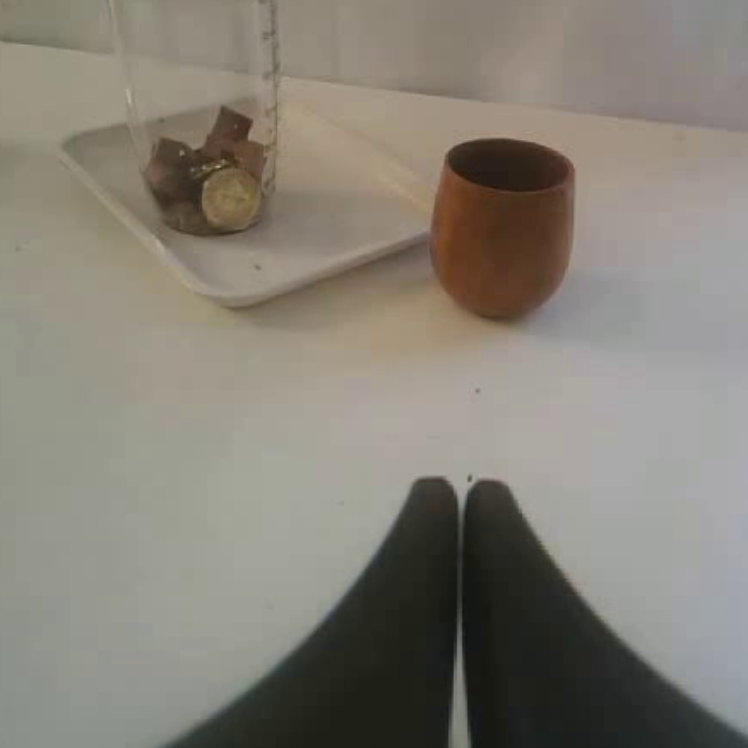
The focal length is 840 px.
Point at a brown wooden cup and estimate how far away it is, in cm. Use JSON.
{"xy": [505, 206], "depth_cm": 39.5}
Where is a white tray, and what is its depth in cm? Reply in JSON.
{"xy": [348, 206], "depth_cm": 53.9}
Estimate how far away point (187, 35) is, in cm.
41.8
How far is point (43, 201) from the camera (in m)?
0.52
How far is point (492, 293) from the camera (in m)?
0.42
